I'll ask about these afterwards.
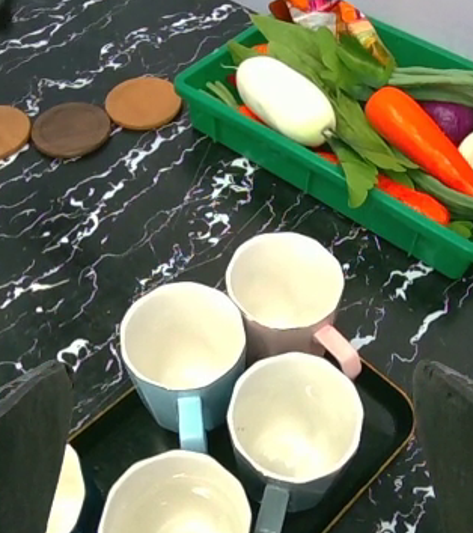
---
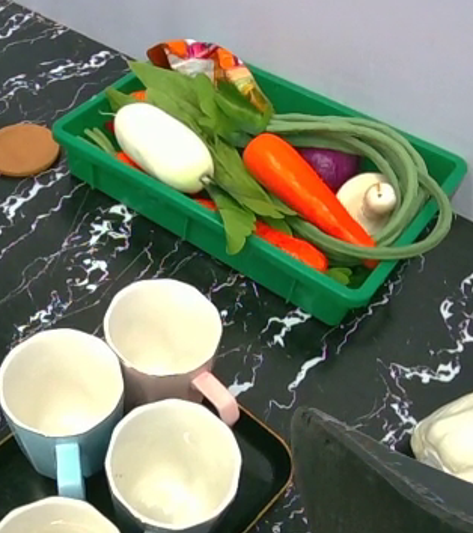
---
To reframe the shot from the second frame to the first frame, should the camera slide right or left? Left.
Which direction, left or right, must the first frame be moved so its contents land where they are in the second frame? Left.
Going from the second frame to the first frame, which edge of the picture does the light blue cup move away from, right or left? Left.
